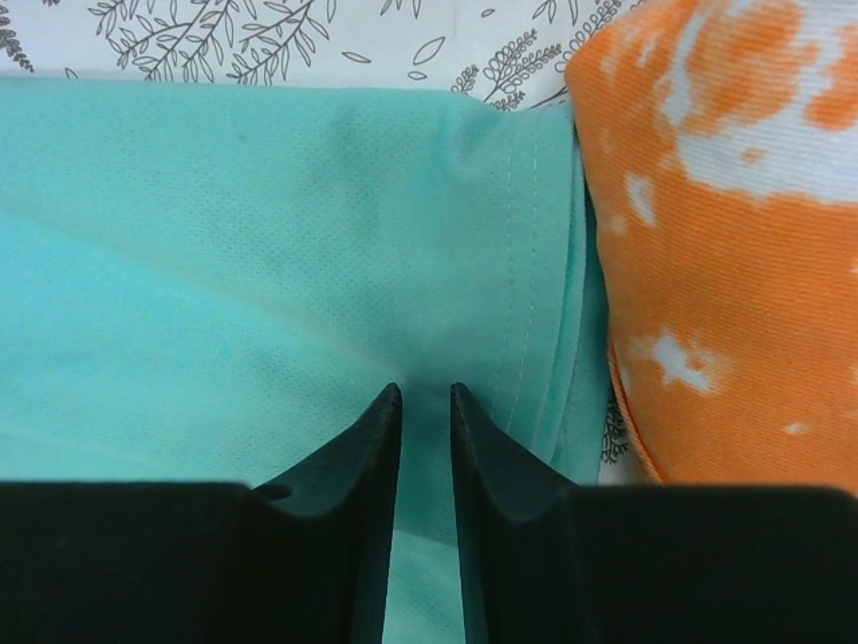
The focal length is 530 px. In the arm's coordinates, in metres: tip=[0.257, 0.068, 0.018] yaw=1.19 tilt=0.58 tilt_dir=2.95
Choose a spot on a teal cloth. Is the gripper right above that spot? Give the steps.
Teal cloth: pixel (231, 260)
Where the gripper would land: (427, 387)
Gap right in the picture ~ -0.053 m
Gap up in the picture ~ 0.037 m
Picture right, in the arm's axes = (cos(yaw), sin(yaw)) = (cos(1.19), sin(1.19)) = (0.372, 0.928)
Picture up, in the arm's axes = (-sin(yaw), cos(yaw)) = (-0.928, 0.372)
Move = gap right * picture right + gap up * picture up = -0.053 * (0.372, 0.928) + 0.037 * (-0.928, 0.372) = (-0.054, -0.035) m
Target = tip + move = (0.257, 0.068) + (-0.054, -0.035) = (0.203, 0.033) m
Length of the move = sqrt((-0.054)**2 + (-0.035)**2) = 0.064 m
Lined up (within 0.02 m)? 0.064 >= 0.02, so no
